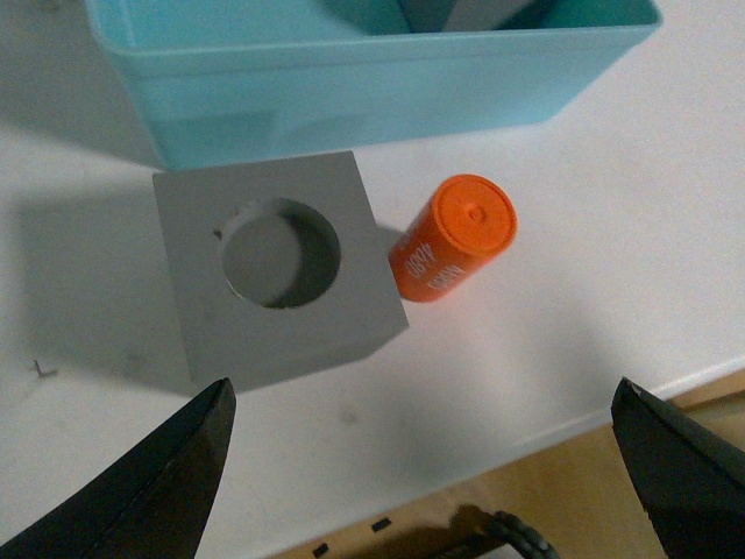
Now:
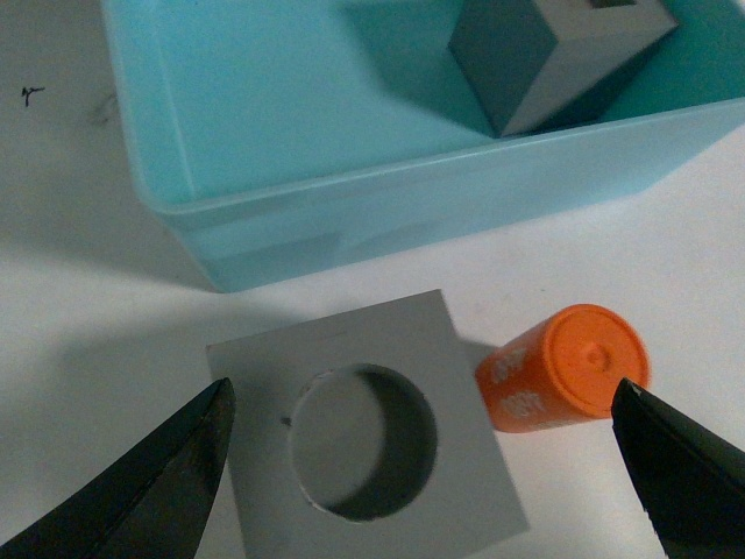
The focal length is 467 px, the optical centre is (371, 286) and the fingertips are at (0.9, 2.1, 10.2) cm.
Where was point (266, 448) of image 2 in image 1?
[200, 251]
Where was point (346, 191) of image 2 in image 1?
[277, 61]
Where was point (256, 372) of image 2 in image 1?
[194, 195]
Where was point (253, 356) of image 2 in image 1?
[191, 184]
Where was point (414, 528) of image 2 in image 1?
[318, 319]
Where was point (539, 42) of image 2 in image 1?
out of view
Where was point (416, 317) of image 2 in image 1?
[330, 167]
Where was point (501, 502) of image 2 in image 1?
[389, 309]
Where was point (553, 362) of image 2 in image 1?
[440, 216]
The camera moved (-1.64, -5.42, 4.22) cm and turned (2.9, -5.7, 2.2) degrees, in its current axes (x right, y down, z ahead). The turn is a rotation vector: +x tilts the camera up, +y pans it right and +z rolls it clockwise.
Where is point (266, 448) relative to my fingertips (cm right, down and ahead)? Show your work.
In image 1: (200, 251)
Lens distortion: small
With the camera's turn undone = (200, 251) rotated by (-2.9, 5.7, -2.2) degrees = (251, 281)
Shift in y = 281 - 448 = -167 px
Pixels from centre = 281 - 286 = -5 px
Depth = (focal length · move down - pixels from centre · move ahead) / shift = (467 · (-5.42) - (-5) · 4.22) / (-167) = (-2531.14 - (-21.1)) / (-167) = -2510.04 / (-167) = 15.0 cm
Right of the camera = (x - centre x) · depth / focal length = (266 - 371) · 15.0 / 467 = -3.4 cm
Down from the camera = (y - centre y) · depth / focal length = (448 - 286) · 15.0 / 467 = 5.2 cm
From the fingertips = (right, down, depth) - fingertips = (-3.4, 5.2, 15.0) - (0.9, 2.1, 10.2) = (-4.3, 3.1, 4.8) cm
Would closing now pinch that exact spot? no
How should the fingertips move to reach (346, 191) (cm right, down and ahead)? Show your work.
In image 1: (277, 61)
Lens distortion: small
With the camera's turn undone = (277, 61) rotated by (-2.9, 5.7, -2.2) degrees = (318, 95)
Shift in y = 95 - 191 = -96 px
Pixels from centre = 95 - 286 = -191 px
Depth = (focal length · move down - pixels from centre · move ahead) / shift = (467 · (-5.42) - (-191) · 4.22) / (-96) = (-2531.14 - (-806.02)) / (-96) = -1725.12 / (-96) = 18.0 cm
Right of the camera = (x - centre x) · depth / focal length = (346 - 371) · 18.0 / 467 = -1.0 cm
Down from the camera = (y - centre y) · depth / focal length = (191 - 286) · 18.0 / 467 = -3.7 cm
From the fingertips = (right, down, depth) - fingertips = (-1.0, -3.7, 18.0) - (0.9, 2.1, 10.2) = (-1.9, -5.8, 7.8) cm
Would closing now pinch that exact spot? no
